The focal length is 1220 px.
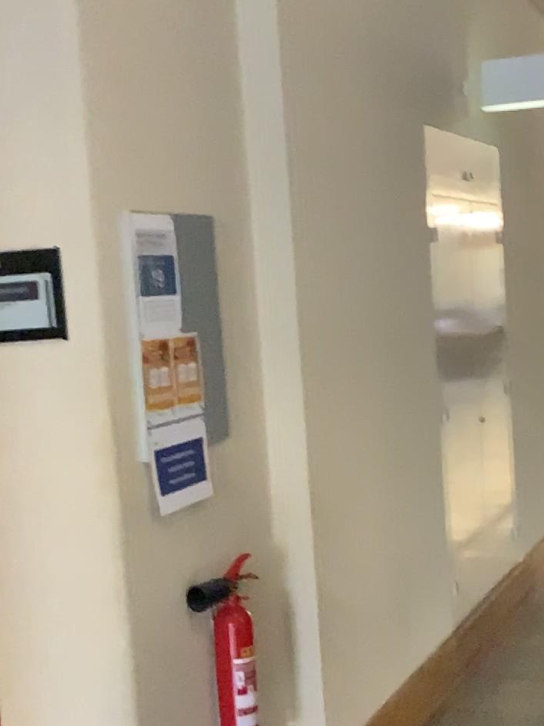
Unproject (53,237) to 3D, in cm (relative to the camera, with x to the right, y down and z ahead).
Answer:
(-50, -28, 277)

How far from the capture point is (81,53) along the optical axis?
2.74m

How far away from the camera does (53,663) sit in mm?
2836

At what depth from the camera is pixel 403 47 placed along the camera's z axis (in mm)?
4613

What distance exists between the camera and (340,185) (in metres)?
3.97

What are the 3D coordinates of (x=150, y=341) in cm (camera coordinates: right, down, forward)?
(-30, -5, 301)

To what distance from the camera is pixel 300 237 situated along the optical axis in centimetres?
367

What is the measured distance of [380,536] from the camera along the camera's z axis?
4.15m

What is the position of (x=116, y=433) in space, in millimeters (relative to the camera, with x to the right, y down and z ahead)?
(-364, 164, 2847)

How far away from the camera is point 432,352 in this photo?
4.90 meters

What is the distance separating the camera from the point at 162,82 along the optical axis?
314 cm

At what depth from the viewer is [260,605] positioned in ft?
11.6
